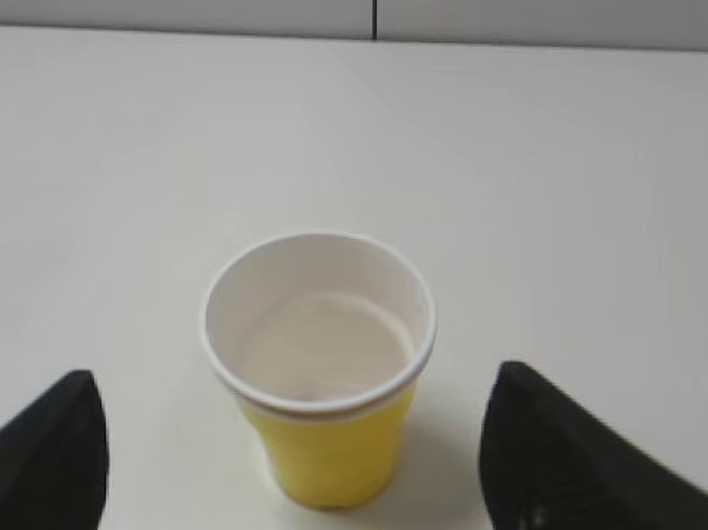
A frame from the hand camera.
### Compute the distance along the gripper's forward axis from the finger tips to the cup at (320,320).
about 4.9 in

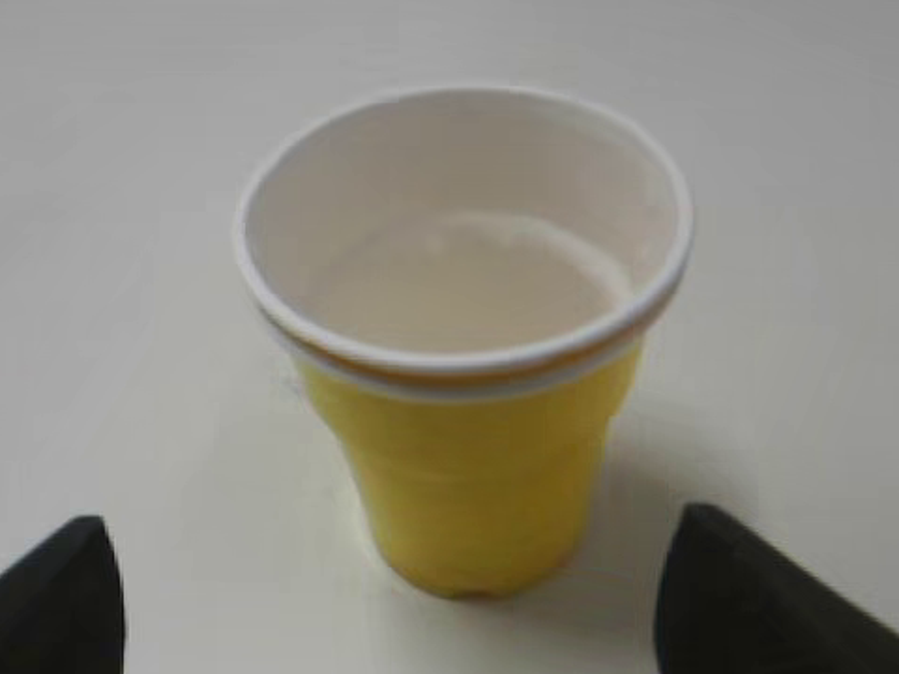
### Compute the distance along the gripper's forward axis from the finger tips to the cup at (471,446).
about 0.7 in

